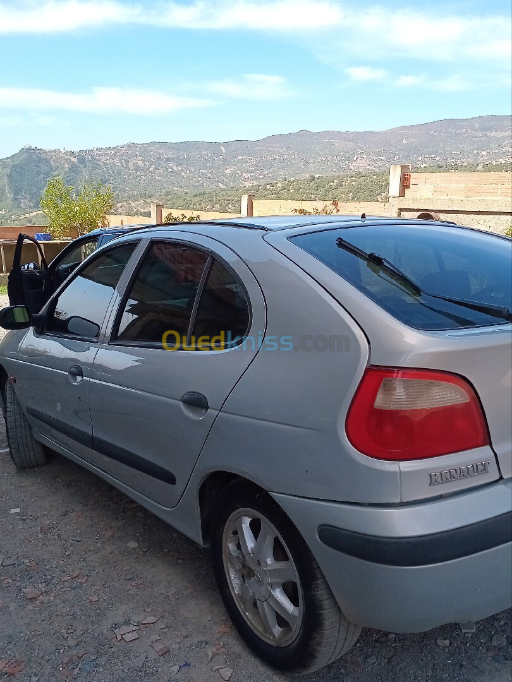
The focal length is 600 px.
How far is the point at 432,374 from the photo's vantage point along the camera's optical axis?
1.77 metres

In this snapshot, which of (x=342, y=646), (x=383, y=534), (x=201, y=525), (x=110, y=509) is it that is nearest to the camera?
(x=383, y=534)

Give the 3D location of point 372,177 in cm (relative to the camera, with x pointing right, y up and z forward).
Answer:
(1121, 1571, 5794)

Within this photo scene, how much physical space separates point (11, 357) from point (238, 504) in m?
2.35

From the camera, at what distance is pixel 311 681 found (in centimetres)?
223

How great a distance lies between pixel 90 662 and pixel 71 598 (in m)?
0.46

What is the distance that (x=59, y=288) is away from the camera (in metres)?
3.64

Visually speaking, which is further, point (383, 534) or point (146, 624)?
point (146, 624)

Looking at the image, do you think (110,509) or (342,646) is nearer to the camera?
(342,646)

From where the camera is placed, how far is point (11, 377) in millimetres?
3998

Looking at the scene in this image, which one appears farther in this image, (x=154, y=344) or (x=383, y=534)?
(x=154, y=344)

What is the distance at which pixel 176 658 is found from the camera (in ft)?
7.77

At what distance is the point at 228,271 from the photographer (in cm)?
239

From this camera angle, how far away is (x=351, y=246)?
234cm

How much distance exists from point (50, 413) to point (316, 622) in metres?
2.12

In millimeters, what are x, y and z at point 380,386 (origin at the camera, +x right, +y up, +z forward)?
(370, -136, 1784)

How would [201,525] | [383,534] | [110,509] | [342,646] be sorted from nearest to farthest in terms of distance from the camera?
[383,534], [342,646], [201,525], [110,509]

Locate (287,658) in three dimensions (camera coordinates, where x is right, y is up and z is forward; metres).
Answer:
(0.11, -1.15, 2.17)

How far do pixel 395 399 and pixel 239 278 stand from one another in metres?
0.82

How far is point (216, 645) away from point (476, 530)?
4.10 feet

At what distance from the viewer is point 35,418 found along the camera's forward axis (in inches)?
150

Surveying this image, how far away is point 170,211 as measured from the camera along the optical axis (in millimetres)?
41125

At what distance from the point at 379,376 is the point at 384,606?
69cm
